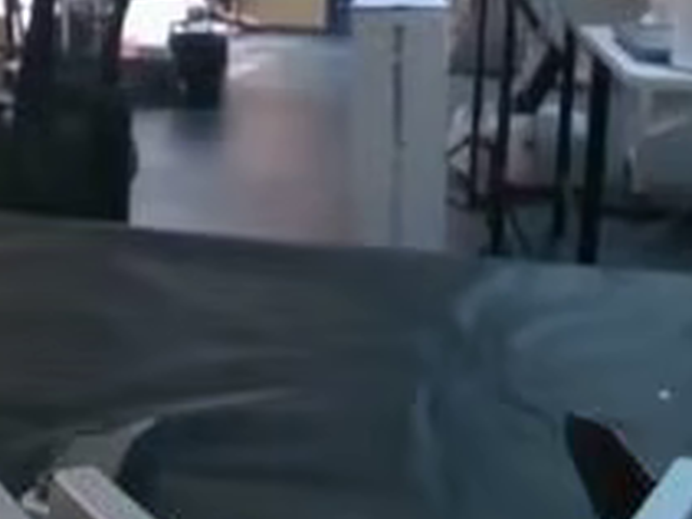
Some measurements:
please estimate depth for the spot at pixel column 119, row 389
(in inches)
Roughly 19 in.
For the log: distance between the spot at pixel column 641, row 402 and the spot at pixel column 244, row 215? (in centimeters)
It's about 303 cm.
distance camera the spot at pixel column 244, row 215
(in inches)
Roughly 137 in from the viewpoint.
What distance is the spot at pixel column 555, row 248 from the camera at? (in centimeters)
It's roughly 320 cm from the lens.
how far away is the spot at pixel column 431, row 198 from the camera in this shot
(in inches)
The camera is 52 in from the spot at pixel column 431, row 198.
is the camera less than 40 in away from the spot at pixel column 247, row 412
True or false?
true
